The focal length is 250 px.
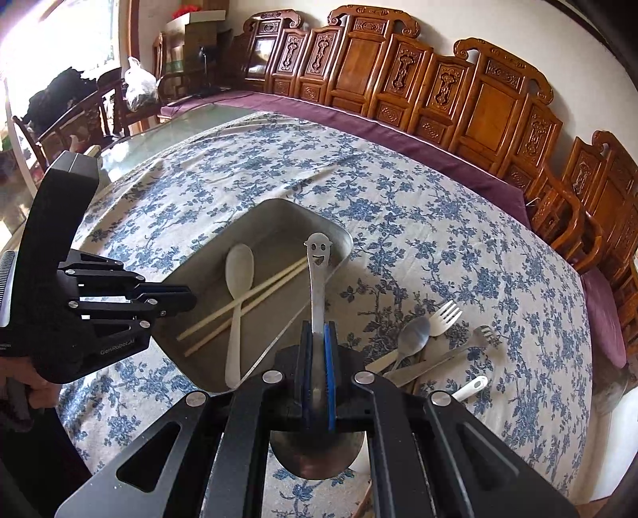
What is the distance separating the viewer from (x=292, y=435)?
0.085 metres

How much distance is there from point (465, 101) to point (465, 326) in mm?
1097

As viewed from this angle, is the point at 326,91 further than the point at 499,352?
Yes

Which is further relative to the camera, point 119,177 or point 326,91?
point 326,91

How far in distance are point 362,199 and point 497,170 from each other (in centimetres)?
94.5

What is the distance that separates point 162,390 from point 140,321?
113mm

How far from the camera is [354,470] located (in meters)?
0.160

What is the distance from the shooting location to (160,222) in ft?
1.042

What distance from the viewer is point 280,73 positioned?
115.6 centimetres

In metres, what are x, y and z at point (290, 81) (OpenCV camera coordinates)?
(-0.161, -1.132, 1.155)

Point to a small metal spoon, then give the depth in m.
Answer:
(415, 333), 0.238 m

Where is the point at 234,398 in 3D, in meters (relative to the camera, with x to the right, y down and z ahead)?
(-0.026, 0.041, 0.067)

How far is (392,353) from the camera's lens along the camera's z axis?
0.751ft

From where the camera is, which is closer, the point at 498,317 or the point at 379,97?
the point at 498,317

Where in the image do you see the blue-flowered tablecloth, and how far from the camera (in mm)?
[419, 247], 337 mm

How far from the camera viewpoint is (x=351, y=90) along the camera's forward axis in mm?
1030

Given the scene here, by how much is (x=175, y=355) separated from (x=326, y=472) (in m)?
0.183

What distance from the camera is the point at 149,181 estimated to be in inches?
14.92

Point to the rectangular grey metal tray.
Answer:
[279,343]

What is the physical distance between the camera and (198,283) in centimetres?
24.3
